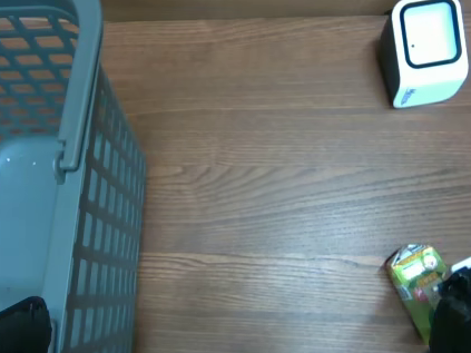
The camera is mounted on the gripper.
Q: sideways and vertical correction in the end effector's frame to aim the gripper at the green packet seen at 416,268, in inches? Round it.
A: 8 inches to the right, 8 inches down.
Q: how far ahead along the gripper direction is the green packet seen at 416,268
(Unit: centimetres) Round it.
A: ~26 centimetres.
